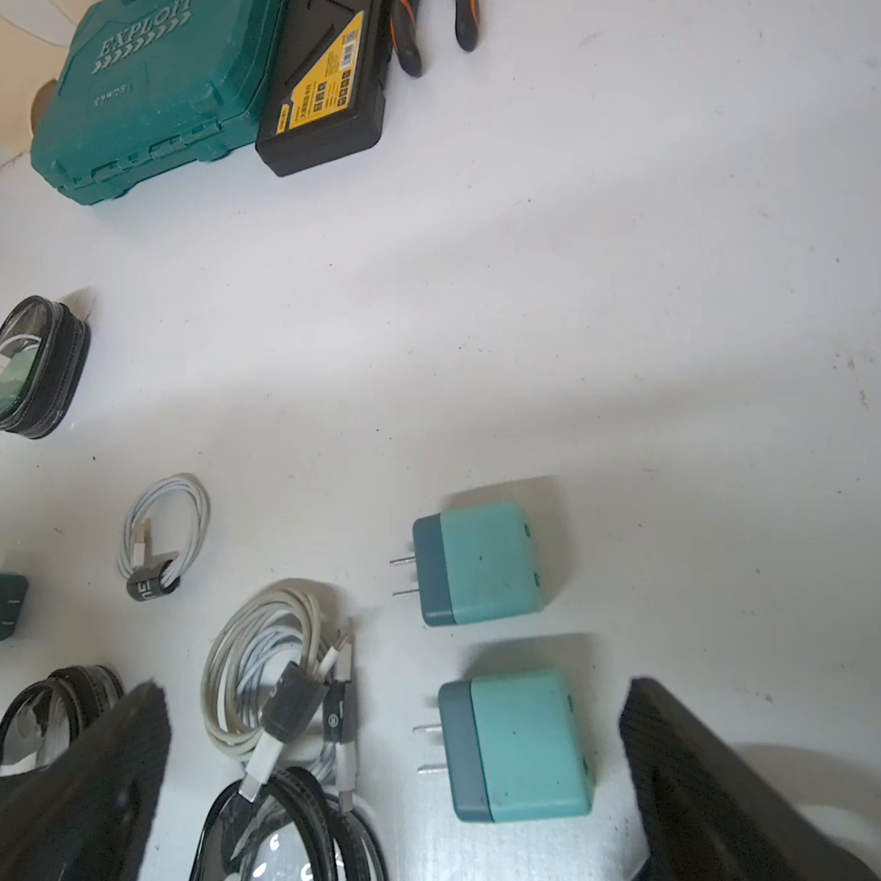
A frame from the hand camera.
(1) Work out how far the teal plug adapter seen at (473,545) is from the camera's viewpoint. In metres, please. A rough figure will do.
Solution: around 0.20 m
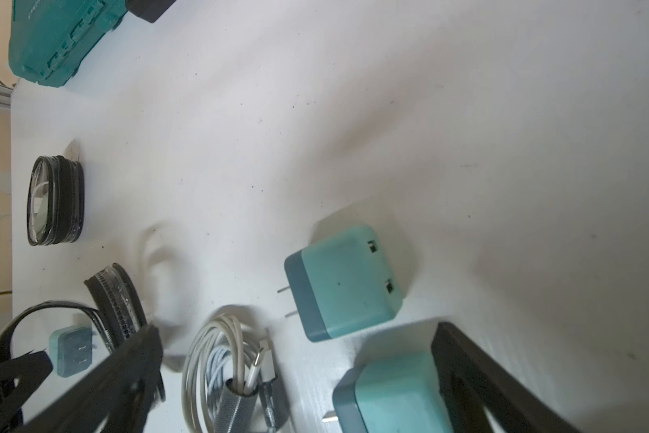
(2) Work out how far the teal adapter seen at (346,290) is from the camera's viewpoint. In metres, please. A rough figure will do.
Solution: around 0.12 m
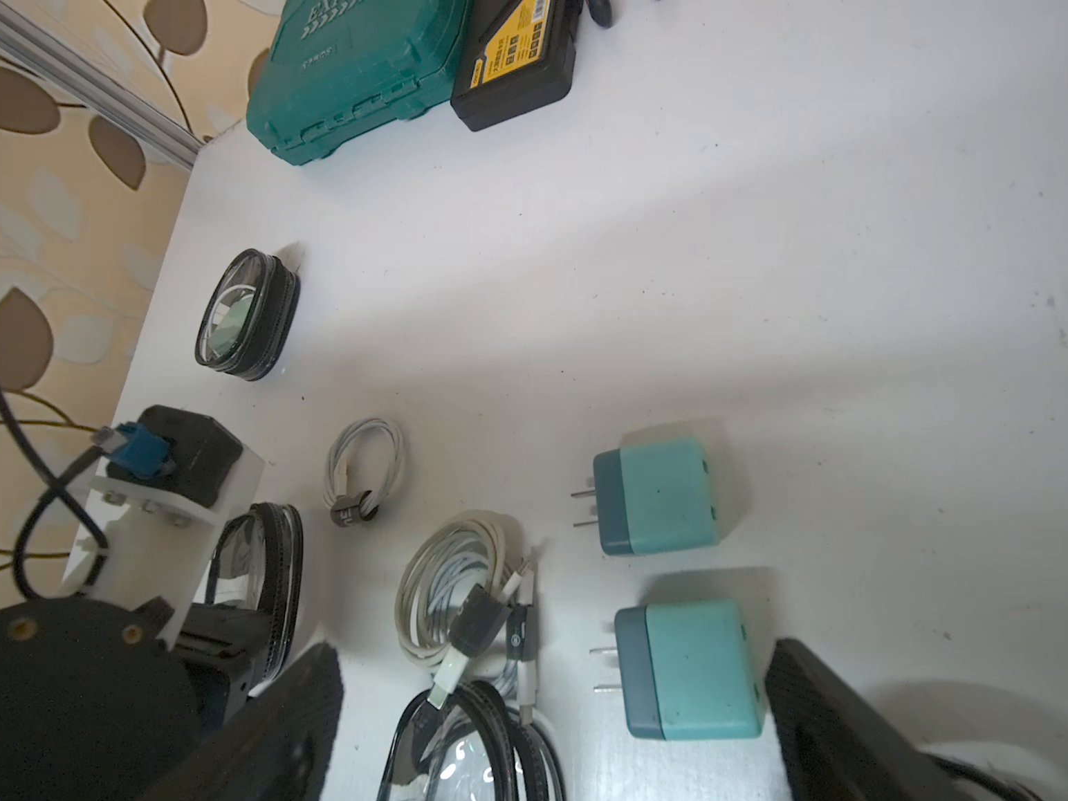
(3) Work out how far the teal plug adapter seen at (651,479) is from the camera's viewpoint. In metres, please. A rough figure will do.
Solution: around 0.19 m
